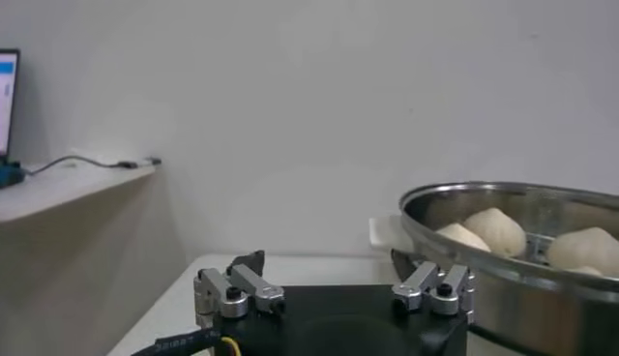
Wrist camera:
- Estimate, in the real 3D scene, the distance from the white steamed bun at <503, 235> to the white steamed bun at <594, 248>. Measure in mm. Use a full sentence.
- The Euclidean distance from the white steamed bun at <503, 235> to the white steamed bun at <594, 248> measures 84 millimeters.
